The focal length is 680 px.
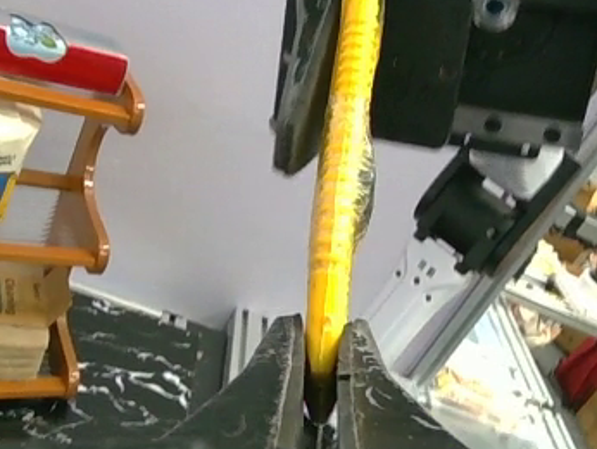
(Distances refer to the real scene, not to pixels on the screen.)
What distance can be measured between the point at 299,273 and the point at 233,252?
0.323ft

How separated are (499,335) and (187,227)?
2.207ft

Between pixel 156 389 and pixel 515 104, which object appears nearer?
pixel 515 104

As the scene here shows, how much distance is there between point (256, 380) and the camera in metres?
0.105

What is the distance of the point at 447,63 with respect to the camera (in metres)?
0.221

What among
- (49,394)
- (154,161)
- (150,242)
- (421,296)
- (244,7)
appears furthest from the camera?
(150,242)

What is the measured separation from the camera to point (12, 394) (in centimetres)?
65.4

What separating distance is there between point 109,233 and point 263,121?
0.826ft

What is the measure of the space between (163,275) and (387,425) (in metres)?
0.864

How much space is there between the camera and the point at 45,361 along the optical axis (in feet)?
2.304

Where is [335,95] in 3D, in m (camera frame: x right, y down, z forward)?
(0.009, -0.030, 0.160)

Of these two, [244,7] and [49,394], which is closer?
[49,394]

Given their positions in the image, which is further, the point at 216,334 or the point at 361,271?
the point at 361,271

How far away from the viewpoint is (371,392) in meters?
0.099

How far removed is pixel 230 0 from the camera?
756mm

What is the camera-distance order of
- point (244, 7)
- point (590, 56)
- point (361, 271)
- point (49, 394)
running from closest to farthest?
point (590, 56)
point (49, 394)
point (244, 7)
point (361, 271)

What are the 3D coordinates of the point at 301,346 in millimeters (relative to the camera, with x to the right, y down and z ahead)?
(1, 24, 133)

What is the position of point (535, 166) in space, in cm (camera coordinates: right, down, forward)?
(19.0, -4.6, 53.1)

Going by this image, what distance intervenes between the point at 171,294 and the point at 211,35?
355mm

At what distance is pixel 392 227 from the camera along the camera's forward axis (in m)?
0.930

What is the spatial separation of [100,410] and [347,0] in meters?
0.632

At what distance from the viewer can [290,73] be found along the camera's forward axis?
16.9cm

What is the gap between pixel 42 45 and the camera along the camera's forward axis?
57.9 centimetres
